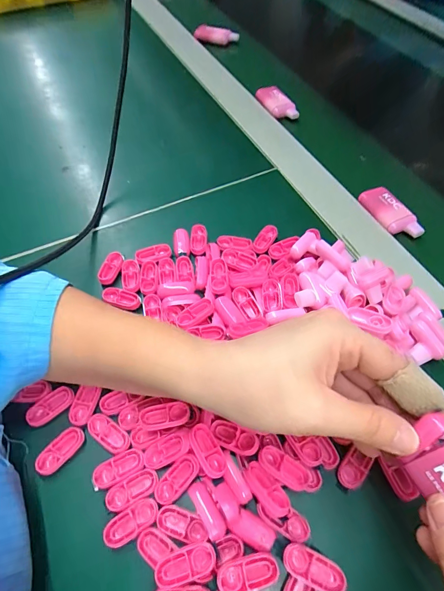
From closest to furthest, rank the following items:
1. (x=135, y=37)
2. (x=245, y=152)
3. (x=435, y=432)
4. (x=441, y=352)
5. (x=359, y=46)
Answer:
1. (x=435, y=432)
2. (x=441, y=352)
3. (x=245, y=152)
4. (x=135, y=37)
5. (x=359, y=46)

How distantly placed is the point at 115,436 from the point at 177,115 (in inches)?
16.55

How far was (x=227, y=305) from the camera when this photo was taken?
0.283 meters

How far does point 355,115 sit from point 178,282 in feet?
3.127

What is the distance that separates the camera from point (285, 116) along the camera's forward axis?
46.5cm

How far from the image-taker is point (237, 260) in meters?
0.312

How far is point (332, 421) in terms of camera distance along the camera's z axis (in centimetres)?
16.1

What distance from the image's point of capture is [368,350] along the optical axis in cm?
17.0

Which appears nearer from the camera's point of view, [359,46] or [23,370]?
[23,370]

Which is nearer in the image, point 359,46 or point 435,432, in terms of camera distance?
point 435,432

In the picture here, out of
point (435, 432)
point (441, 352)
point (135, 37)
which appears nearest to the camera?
point (435, 432)

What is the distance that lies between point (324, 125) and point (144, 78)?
0.721m

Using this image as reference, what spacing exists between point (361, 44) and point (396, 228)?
756mm

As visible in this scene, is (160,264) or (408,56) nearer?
(160,264)

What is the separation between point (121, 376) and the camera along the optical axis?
201 mm

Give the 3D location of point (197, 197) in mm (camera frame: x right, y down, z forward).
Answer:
(-28, -110, 386)

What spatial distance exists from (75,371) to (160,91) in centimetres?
40.7

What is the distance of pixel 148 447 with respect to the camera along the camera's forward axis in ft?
0.783

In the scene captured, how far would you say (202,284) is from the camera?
0.995 feet

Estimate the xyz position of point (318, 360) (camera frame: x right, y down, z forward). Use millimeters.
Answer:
(47, 32, 168)

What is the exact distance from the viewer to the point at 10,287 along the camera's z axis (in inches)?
8.61

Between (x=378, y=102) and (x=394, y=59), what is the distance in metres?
0.108

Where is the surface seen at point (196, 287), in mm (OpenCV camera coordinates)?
(-22, -7, 303)
